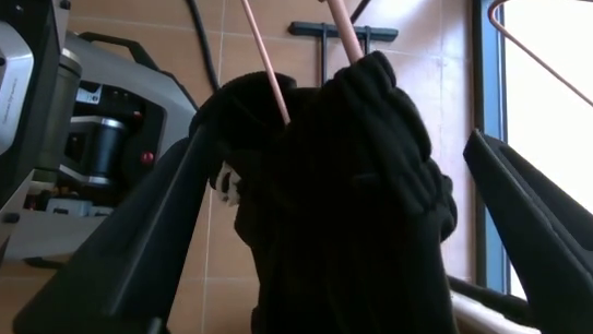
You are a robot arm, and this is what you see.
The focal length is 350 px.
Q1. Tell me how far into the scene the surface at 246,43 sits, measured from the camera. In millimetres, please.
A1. 1238

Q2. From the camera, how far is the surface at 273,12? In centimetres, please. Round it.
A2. 124

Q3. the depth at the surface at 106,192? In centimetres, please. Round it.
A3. 94

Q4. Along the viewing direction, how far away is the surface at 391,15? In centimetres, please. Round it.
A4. 126

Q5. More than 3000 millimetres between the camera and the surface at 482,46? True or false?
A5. False

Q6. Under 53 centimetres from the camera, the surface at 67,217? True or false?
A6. False

